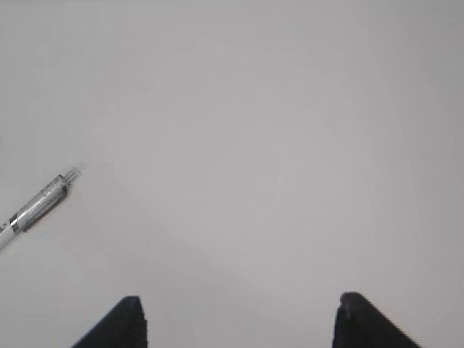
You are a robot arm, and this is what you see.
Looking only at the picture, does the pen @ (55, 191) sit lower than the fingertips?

no

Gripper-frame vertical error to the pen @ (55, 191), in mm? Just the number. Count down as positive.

69

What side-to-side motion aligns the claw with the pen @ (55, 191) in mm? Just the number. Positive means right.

-134

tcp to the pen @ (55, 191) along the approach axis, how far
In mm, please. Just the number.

246

